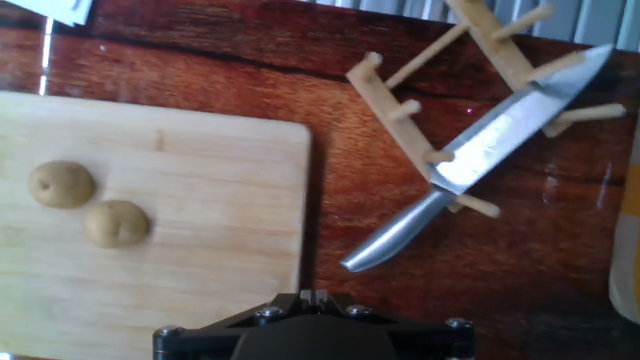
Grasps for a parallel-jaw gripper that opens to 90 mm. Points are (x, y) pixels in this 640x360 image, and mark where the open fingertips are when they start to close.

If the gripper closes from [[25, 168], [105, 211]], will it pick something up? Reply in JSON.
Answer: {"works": false, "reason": "blocked"}

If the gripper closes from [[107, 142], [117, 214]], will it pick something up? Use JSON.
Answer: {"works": false, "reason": "misses"}

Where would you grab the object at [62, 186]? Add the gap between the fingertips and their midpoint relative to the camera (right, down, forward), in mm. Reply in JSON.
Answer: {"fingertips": [[60, 148], [71, 220]], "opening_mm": 63, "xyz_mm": [-223, 7, 394]}

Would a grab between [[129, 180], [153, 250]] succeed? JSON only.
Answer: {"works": false, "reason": "slips"}

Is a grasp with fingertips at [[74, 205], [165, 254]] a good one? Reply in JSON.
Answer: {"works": false, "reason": "blocked"}

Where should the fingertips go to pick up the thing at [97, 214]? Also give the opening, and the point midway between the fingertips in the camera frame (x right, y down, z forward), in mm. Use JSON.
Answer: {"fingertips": [[106, 188], [132, 257]], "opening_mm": 64, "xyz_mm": [-178, 41, 397]}

